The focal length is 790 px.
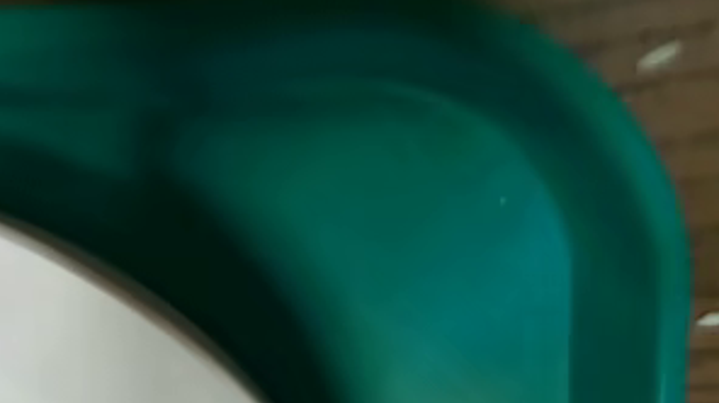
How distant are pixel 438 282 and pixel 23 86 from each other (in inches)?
2.89

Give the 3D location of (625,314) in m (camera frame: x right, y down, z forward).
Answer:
(0.045, 0.019, 0.132)

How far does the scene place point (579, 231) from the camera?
0.129 metres

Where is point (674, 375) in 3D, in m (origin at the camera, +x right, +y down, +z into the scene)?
(0.055, 0.030, 0.136)

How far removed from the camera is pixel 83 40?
12.1 centimetres

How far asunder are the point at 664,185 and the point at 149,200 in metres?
0.084

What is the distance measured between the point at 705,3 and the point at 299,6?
6.1 centimetres

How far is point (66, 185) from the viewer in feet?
0.422

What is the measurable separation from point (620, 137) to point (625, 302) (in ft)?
0.092

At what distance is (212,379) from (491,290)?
0.160 feet

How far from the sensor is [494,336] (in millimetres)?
135

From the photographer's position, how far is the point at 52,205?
0.425 feet

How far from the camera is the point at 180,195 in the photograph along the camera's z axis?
12.9 cm

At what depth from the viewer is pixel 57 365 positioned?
13.3 centimetres

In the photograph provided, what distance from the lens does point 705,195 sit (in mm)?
128

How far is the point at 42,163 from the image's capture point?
128 millimetres

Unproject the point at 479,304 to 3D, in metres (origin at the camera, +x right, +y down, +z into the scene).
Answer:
(0.020, 0.017, 0.133)
